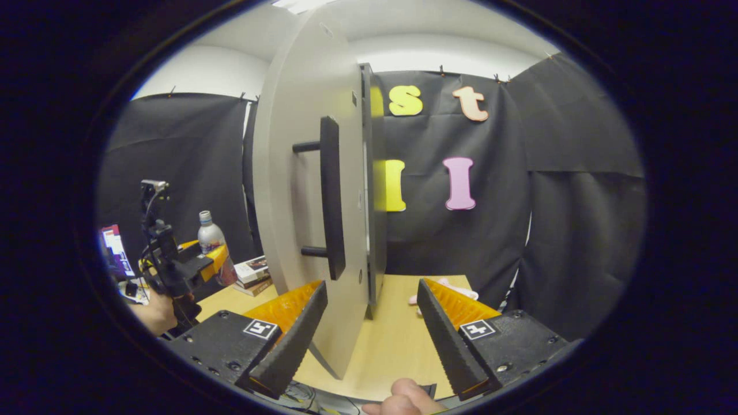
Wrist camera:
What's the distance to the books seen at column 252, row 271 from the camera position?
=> 56.0 cm
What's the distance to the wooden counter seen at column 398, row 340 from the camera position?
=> 45.1 cm
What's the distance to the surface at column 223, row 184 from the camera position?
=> 88.6 cm
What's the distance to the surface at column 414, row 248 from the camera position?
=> 93.4 cm
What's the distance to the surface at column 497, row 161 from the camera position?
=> 76.8 cm
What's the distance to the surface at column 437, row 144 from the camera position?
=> 85.3 cm
